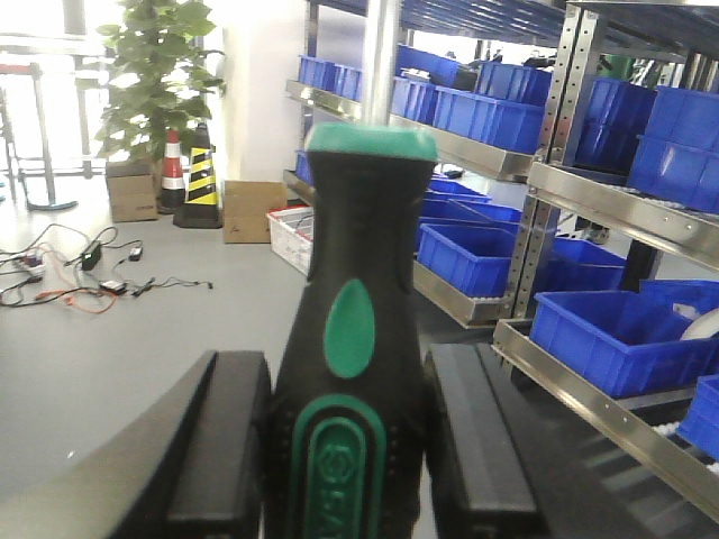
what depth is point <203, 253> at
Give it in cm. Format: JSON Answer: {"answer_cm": 294.8}
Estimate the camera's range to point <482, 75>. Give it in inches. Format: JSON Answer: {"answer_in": 93.7}
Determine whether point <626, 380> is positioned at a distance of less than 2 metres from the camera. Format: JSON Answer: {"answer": true}
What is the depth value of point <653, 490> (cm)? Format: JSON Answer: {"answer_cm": 165.4}
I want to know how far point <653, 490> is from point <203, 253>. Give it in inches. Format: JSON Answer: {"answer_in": 87.3}
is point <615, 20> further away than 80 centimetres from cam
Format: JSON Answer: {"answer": true}
